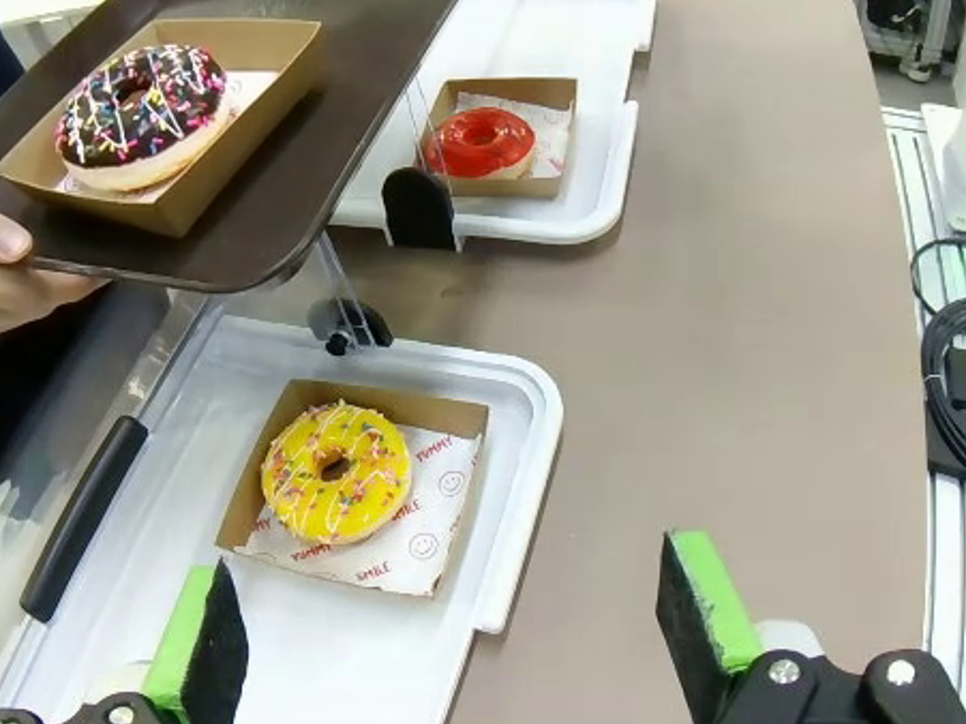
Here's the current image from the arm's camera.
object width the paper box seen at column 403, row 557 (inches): 5.7
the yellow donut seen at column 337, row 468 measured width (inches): 3.6
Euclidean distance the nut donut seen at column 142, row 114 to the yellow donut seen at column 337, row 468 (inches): 9.9
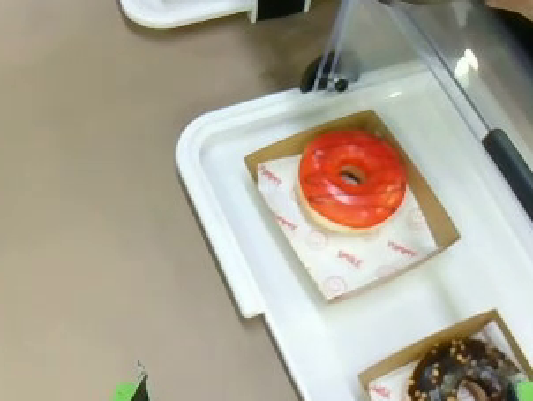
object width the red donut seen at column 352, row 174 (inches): 3.5
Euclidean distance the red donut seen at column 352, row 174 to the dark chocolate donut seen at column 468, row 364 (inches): 7.1
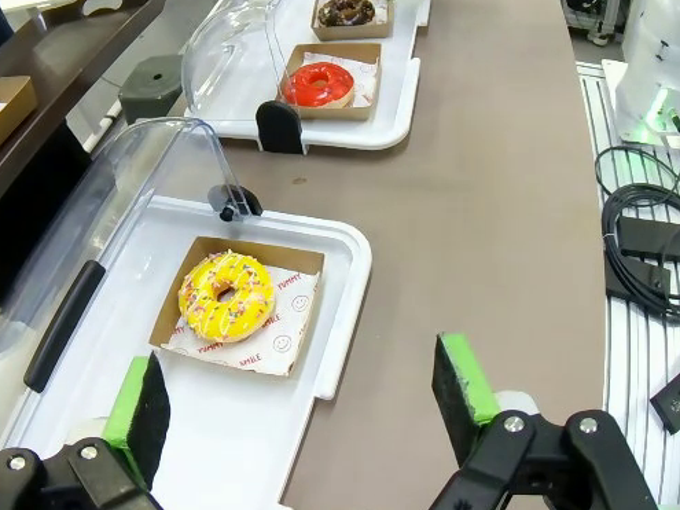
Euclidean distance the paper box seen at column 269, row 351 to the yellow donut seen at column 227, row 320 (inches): 1.9
